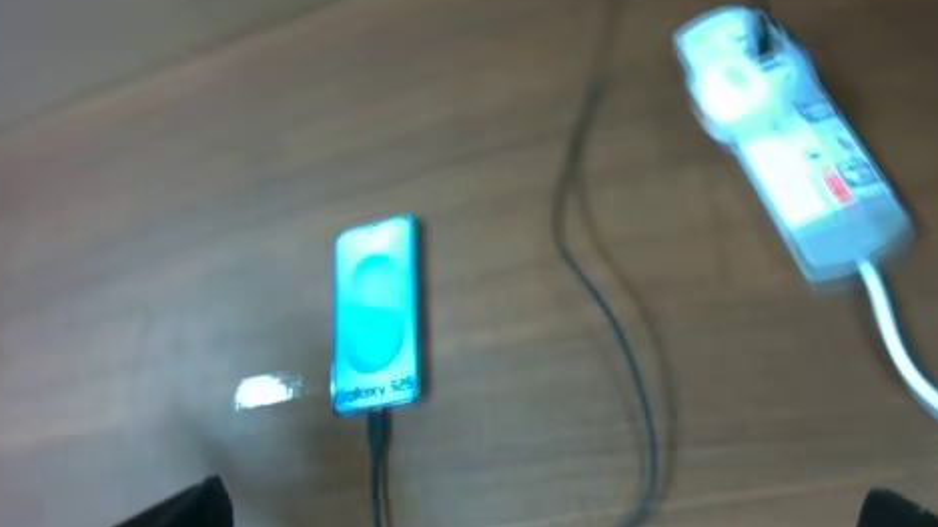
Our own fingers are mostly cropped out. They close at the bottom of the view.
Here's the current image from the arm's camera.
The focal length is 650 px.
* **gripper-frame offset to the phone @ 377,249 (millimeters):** left by 129, then down by 114, then forward by 391
